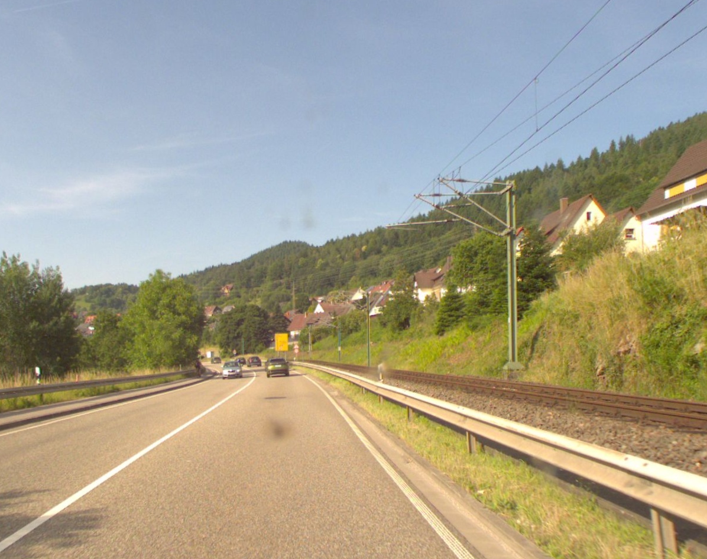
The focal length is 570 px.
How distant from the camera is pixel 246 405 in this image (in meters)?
17.4

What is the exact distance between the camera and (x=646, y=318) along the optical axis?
16304mm

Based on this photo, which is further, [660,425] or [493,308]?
[493,308]

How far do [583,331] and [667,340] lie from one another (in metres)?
4.55

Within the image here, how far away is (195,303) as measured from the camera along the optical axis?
2394 inches

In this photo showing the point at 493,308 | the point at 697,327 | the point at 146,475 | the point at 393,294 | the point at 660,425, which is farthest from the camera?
the point at 393,294

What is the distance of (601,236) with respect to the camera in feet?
155

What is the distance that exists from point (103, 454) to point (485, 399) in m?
7.65

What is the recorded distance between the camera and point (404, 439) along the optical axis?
9641 millimetres

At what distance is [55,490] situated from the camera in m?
5.84

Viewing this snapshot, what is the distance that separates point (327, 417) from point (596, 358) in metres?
8.90

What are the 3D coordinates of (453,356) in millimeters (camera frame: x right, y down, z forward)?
(6572, 5357, 40914)

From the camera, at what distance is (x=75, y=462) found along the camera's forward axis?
25.2 ft

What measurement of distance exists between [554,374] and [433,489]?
1544 centimetres

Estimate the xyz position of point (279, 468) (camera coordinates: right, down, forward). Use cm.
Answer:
(-101, 247, 733)

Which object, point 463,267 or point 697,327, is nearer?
point 697,327

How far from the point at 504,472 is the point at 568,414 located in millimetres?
2757

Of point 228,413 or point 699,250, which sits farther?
point 699,250

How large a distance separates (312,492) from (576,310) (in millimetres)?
16552

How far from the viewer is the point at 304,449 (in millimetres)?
8833

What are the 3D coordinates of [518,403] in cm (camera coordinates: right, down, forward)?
(291, 228, 1088)

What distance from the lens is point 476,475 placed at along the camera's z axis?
21.5 ft

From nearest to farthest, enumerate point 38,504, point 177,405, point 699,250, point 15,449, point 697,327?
point 38,504 → point 15,449 → point 697,327 → point 699,250 → point 177,405
